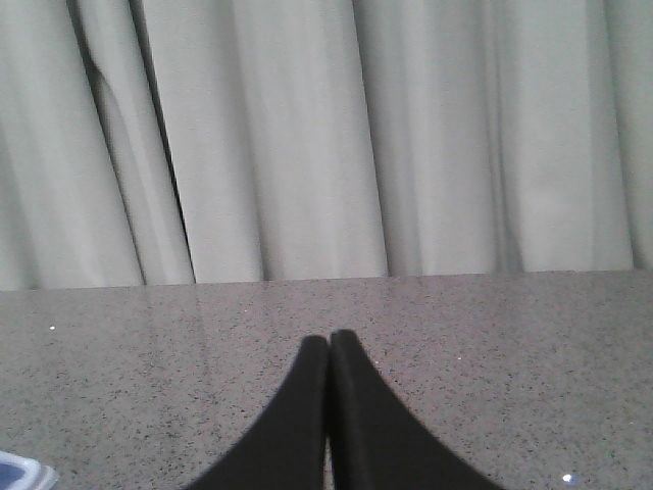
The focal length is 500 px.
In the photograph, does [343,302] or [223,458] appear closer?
[223,458]

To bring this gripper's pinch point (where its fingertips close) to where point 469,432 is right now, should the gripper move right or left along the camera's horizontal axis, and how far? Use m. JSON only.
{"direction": "right", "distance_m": 0.097}

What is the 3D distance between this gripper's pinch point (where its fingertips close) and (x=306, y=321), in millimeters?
435

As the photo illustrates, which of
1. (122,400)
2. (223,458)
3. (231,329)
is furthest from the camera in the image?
(231,329)

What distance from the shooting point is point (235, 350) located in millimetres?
499

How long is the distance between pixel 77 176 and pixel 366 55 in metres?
0.405

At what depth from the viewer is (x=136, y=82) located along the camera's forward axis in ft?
2.071

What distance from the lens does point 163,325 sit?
0.573m

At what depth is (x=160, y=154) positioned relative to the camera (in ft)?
2.162

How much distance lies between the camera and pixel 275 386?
1.419 feet

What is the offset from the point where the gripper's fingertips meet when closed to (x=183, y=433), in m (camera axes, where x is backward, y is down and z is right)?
(-0.268, 0.120, -0.113)

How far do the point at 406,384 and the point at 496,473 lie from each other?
11.1 cm

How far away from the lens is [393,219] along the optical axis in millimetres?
650

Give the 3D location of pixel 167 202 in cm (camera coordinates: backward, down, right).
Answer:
(-67.0, -4.3, -21.8)

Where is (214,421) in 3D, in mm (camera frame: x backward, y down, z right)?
(-395, 147, -91)

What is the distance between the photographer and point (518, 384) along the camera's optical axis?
0.401 metres

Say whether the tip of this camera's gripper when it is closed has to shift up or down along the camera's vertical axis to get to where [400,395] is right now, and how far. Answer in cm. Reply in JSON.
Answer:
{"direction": "down", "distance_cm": 9.7}

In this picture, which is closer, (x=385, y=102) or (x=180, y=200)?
(x=385, y=102)

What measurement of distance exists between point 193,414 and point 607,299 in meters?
0.426

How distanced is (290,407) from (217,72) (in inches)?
23.34

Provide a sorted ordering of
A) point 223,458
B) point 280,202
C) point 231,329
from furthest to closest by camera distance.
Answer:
point 280,202
point 231,329
point 223,458

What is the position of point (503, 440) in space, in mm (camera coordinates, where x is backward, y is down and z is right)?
(-344, 140, 118)

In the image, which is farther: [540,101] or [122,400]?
[540,101]

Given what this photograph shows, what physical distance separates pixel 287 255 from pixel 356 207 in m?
0.126

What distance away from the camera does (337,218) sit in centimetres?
64.1

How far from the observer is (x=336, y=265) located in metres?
0.663

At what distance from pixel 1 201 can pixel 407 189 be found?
561 millimetres
